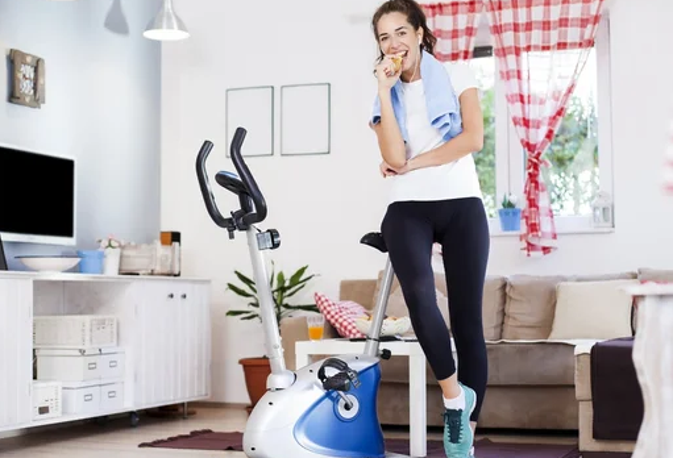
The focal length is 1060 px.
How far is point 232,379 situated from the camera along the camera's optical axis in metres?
6.24

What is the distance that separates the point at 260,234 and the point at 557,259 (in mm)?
2582

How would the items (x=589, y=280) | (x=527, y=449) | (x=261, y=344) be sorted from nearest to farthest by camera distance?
(x=527, y=449) < (x=589, y=280) < (x=261, y=344)

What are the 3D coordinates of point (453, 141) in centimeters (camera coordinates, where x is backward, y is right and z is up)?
(-330, 37, 27)

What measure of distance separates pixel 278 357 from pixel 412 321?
467 mm

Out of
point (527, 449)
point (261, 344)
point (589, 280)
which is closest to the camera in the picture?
point (527, 449)

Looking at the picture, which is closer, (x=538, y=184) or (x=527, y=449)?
(x=527, y=449)

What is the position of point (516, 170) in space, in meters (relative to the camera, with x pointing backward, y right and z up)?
(-5.80, 0.99, 0.32)

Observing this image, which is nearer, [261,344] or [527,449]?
[527,449]

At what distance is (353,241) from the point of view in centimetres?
600

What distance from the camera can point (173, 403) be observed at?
5522 millimetres

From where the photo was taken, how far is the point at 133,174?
6.14 meters

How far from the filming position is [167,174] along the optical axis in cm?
643

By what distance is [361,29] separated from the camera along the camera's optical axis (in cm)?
607

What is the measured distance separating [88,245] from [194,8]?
172cm

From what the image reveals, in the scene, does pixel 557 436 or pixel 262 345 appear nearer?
pixel 557 436

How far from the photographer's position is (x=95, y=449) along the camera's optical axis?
4.46m

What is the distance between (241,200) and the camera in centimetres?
345

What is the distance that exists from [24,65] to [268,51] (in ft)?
5.28

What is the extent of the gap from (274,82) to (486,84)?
1.26 meters

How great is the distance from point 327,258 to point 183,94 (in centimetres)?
140

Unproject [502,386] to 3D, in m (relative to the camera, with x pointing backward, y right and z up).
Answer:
(-4.81, 0.76, -0.72)

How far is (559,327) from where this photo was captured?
16.7ft
